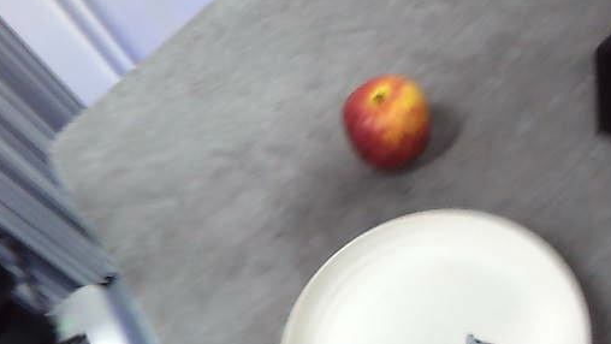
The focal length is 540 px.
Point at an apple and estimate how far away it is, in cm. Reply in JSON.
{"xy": [385, 113], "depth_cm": 44.1}
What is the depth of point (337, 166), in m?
0.519
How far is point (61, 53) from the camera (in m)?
1.373
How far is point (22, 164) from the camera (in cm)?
145.8
